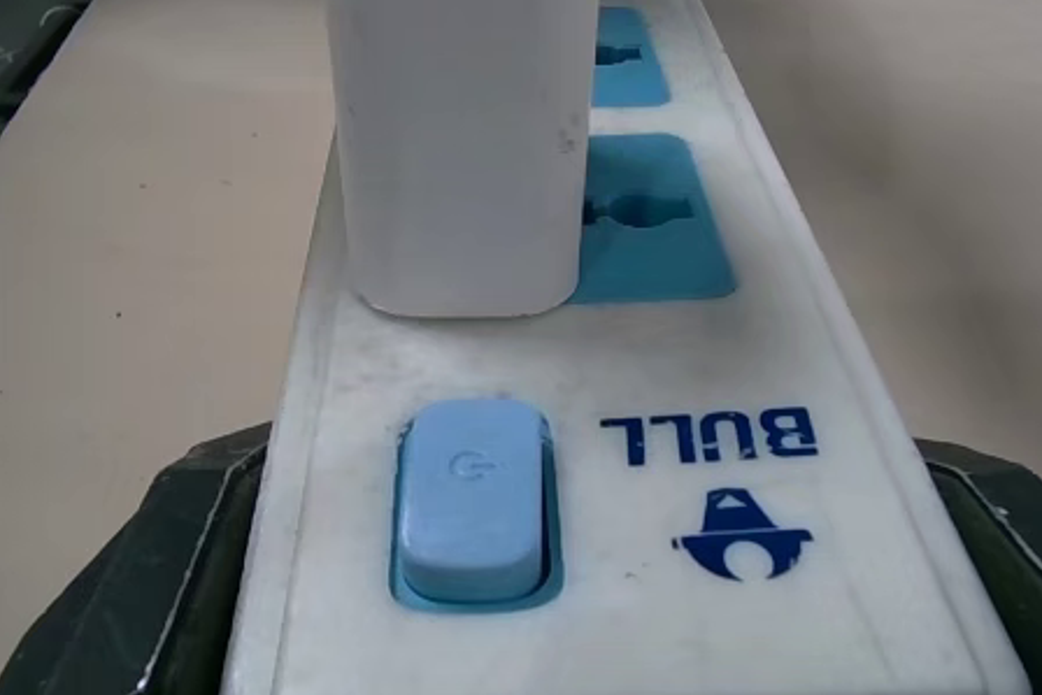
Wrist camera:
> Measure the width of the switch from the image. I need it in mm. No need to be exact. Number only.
11
